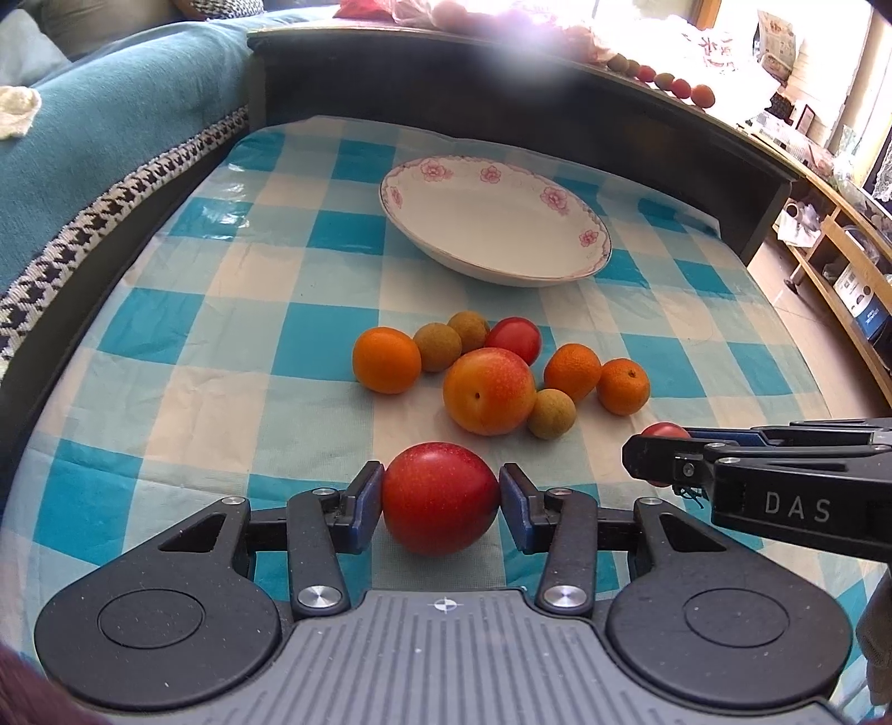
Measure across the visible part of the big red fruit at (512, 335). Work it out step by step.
Real size ≈ 3.0 cm
Edge pixels: (493, 327), (541, 348)
Size in pixels = √((541 − 493)² + (348 − 327)²) = 52 px
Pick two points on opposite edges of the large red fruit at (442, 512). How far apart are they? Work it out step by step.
Real size ≈ 3.9 cm
Edge pixels: (434, 442), (447, 553)
Size in pixels = √((447 − 434)² + (553 − 442)²) = 112 px
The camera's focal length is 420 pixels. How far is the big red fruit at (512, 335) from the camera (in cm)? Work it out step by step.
Depth = focal length × real size ÷ size in pixels = 420 × 3.0 ÷ 52 = 24.2 cm
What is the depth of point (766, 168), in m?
0.35
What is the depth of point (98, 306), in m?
0.20
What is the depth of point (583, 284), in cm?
31.2
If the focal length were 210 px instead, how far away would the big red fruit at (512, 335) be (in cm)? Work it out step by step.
Depth = focal length × real size ÷ size in pixels = 210 × 3.0 ÷ 52 = 12.1 cm
